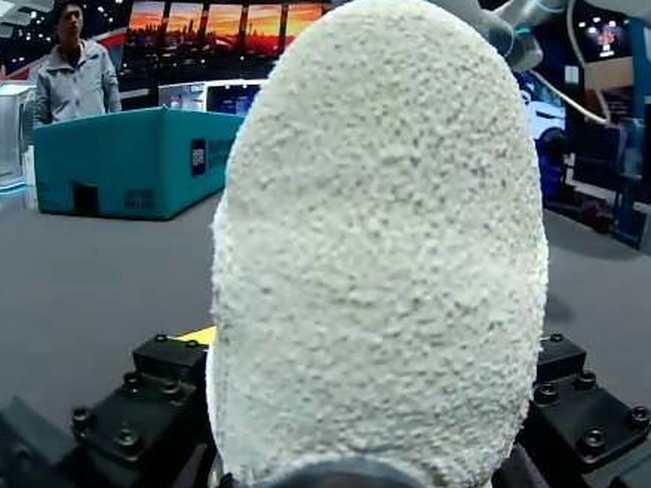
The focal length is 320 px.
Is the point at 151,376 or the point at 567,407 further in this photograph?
the point at 151,376

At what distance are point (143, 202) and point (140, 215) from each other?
0.063 feet

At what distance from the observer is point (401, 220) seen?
0.161 feet

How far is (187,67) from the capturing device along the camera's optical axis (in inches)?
179.90

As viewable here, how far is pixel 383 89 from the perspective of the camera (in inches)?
1.97

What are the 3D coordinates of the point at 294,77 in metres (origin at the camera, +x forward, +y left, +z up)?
(0.053, 0.007, 0.031)

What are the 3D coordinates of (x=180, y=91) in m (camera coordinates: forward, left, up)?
(4.674, 2.683, 2.573)

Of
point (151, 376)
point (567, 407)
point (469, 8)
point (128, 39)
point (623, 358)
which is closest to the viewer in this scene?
point (567, 407)

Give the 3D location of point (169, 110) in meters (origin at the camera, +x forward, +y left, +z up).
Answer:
(0.331, 0.200, 0.156)

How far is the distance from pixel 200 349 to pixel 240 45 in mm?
6010

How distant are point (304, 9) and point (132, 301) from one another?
20.586ft

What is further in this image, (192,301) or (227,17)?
(227,17)

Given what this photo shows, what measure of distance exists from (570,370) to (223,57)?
236.43 inches

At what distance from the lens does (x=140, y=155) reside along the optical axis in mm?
336

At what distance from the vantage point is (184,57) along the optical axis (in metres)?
4.487

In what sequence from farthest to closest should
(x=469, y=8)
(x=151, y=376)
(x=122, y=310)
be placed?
(x=469, y=8), (x=122, y=310), (x=151, y=376)

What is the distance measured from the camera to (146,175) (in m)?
0.346

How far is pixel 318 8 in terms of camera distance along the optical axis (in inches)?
185.33

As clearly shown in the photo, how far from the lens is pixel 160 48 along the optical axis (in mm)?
4279

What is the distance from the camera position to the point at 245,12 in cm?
447.5

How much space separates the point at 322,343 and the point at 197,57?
19.845 feet

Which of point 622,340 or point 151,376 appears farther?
point 622,340

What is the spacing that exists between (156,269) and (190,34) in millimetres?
6029
